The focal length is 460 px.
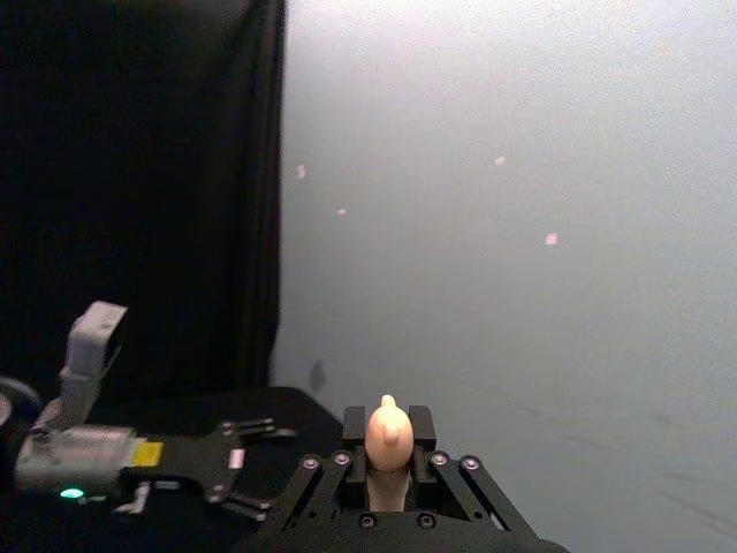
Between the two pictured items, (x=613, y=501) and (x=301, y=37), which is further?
(x=301, y=37)

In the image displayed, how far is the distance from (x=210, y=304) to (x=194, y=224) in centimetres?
18.1

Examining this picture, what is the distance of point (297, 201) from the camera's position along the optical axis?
95.5cm

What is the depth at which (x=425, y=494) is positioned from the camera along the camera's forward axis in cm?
13.5

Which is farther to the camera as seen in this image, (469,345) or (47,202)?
(47,202)

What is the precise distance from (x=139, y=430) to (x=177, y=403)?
105 mm

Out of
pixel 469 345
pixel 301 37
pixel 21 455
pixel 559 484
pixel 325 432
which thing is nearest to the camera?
pixel 21 455

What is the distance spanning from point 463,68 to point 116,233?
71.4cm

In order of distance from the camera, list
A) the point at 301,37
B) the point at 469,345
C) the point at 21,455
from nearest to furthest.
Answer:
the point at 21,455 → the point at 469,345 → the point at 301,37

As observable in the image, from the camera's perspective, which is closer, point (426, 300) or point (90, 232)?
point (426, 300)

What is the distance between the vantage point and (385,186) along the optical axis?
0.699m

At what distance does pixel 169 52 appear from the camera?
90.0 centimetres

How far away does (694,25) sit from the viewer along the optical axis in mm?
352

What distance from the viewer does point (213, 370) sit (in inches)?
40.65

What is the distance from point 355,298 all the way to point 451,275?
0.233 metres

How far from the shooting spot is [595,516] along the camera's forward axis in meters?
0.422

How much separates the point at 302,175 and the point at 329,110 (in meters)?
0.155

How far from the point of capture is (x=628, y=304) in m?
0.398

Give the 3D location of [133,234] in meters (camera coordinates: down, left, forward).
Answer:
(-0.085, 0.466, 0.903)

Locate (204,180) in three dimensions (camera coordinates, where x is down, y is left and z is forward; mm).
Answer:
(-207, 345, 967)

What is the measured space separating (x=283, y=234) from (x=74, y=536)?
26.30 inches

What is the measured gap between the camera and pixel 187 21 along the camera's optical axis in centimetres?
91.0

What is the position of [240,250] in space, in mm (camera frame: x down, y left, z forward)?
(-59, 283, 1024)
